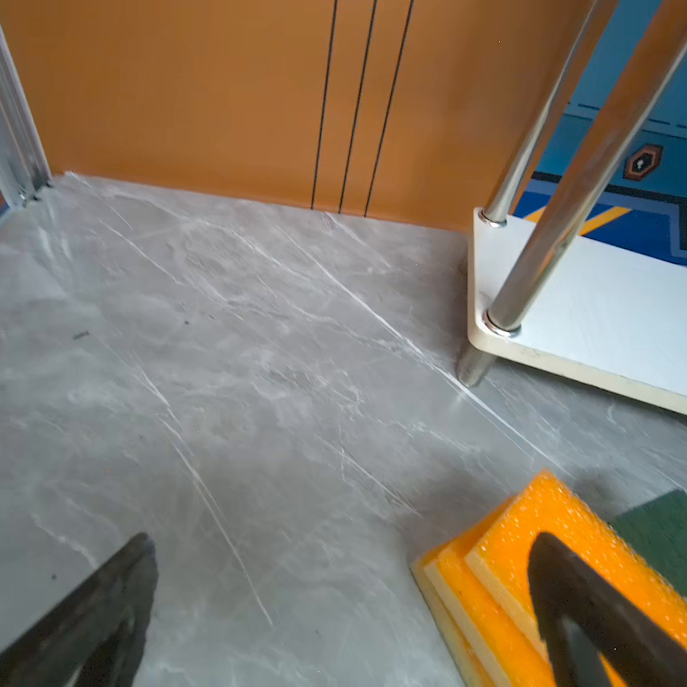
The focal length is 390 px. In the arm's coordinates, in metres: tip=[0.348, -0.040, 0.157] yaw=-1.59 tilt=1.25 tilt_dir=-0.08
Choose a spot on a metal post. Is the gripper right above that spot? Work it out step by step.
Metal post: at (615, 118)
Spot straight below the gripper: (283, 658)
Gap right in the picture ≈ 0.132 m
Gap up in the picture ≈ 0.184 m
Picture right, in the arm's axes = (cos(yaw), sin(yaw)) = (cos(-1.59), sin(-1.59)) = (-0.019, -1.000)
Picture up, in the arm's axes = (-sin(yaw), cos(yaw)) = (1.000, -0.019)
Move = gap right · picture right + gap up · picture up = 0.132 · (-0.019, -1.000) + 0.184 · (1.000, -0.019) = (0.181, -0.135) m
New position = tip + move = (0.348, -0.040) + (0.181, -0.135) = (0.529, -0.175) m
Length of the move = √(0.181² + (-0.135)²) = 0.226 m
Lined up (within 0.02 m)? 0.226 ≥ 0.02, so no
